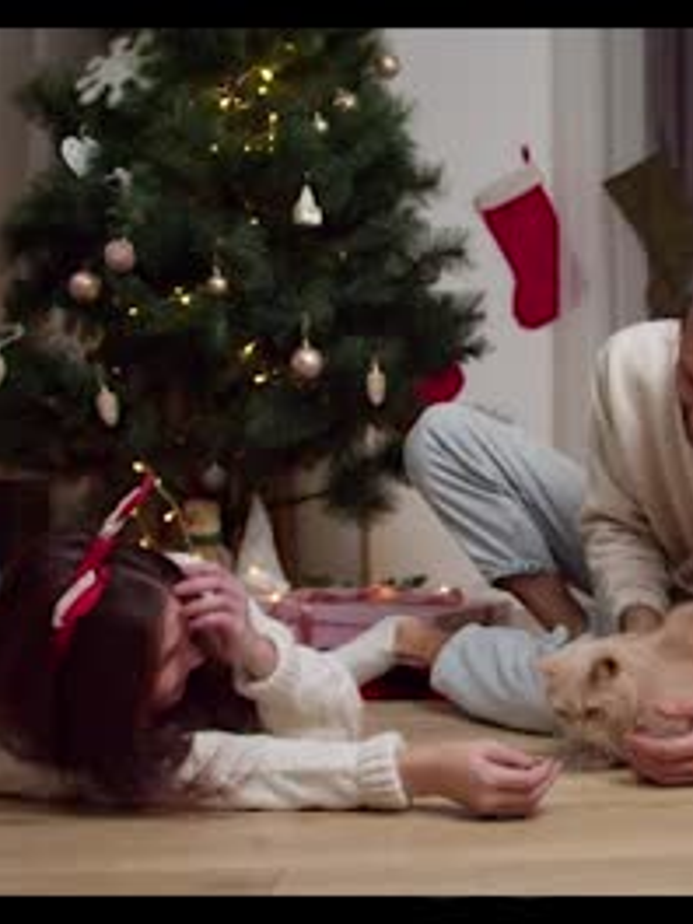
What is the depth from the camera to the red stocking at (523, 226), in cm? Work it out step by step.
Edges: (502, 174), (553, 322)
Real size across the view ≈ 34.4 cm
Size in the image = √((553 − 502)² + (322 − 174)²) = 157 px
Focal length ≈ 1230 px
Depth = focal length × real size / size in the image = 1230 × 34.4 / 157 = 269.5 cm
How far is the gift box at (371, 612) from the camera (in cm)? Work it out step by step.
Edges: (269, 612), (523, 617)
Real size across the view ≈ 35.7 cm
Size in the image = √((523 − 269)² + (617 − 612)²) = 254 px
Depth = focal length × real size / size in the image = 1230 × 35.7 / 254 = 172.9 cm
